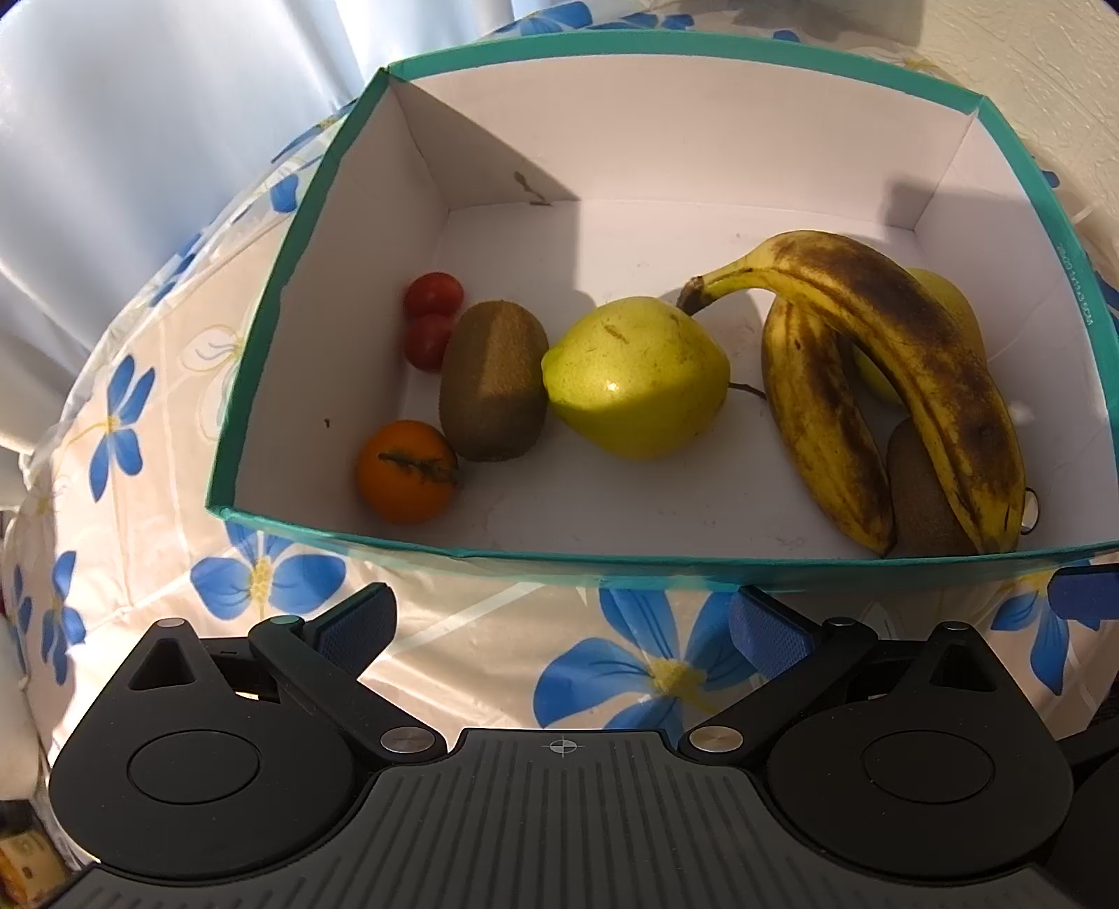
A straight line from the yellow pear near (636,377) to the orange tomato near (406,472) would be 3.6 in long.
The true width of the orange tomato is 1.6 in.
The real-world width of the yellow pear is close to 2.4 in.
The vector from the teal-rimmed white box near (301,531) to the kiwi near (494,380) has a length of 3.9 in.
